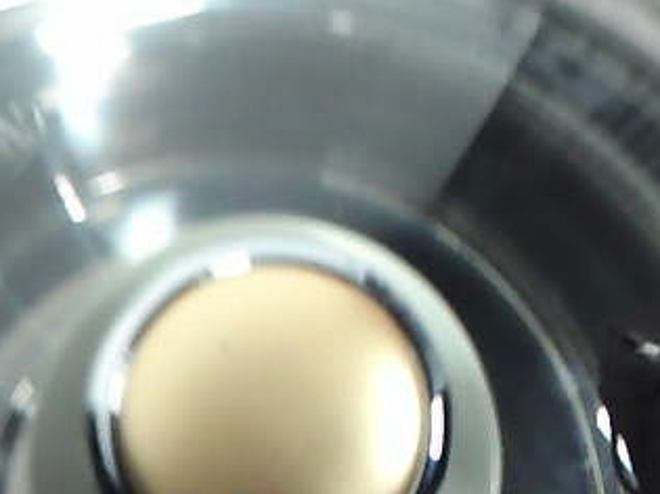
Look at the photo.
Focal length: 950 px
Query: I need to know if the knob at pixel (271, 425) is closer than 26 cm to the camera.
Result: Yes
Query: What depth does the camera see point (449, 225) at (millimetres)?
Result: 266 mm
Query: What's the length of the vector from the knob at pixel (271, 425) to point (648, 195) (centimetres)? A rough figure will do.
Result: 13 cm
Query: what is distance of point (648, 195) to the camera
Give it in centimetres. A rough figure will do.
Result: 22 cm
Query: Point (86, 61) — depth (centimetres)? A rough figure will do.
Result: 21 cm
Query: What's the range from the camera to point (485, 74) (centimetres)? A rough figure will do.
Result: 23 cm
